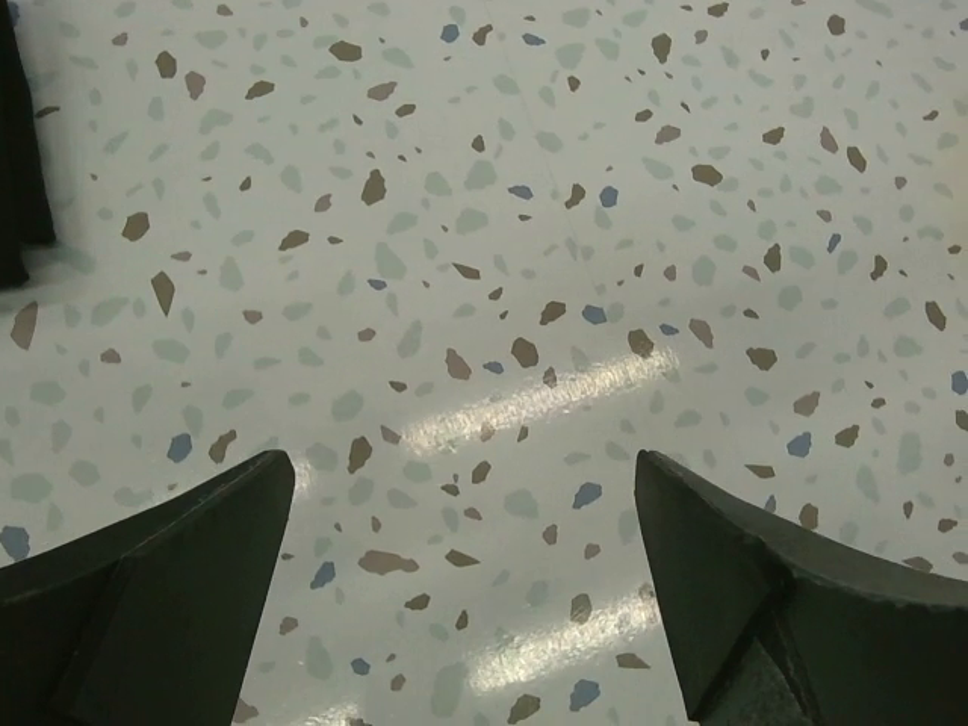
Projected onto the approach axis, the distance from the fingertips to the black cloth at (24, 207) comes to 20.8 centimeters.
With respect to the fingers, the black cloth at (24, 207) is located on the left.
